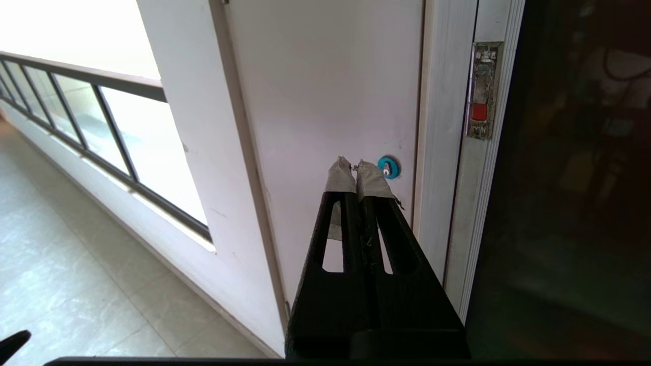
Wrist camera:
true distance point (114,151) to point (130,106) ... 0.77 m
sensor-to-point (277,26) distance ... 0.70 m
point (158,266) camera distance ... 2.27 m
sensor-to-point (130,106) distance ... 1.65 m
